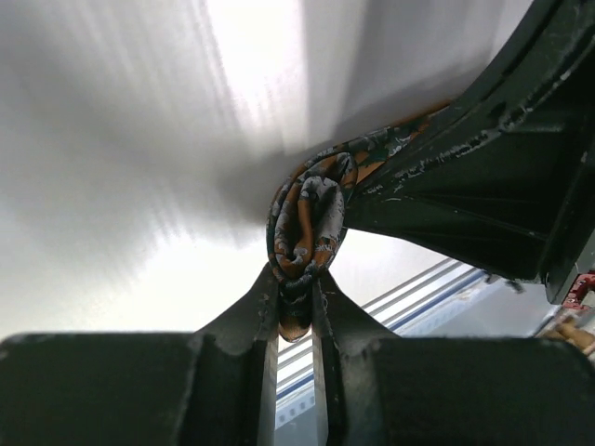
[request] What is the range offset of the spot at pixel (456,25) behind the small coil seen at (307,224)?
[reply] About 0.9 in
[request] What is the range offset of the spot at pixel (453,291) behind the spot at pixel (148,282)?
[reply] About 7.8 in
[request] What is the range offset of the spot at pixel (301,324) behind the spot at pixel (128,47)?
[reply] About 1.0 in
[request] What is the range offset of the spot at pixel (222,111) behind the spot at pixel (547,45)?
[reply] About 1.5 in
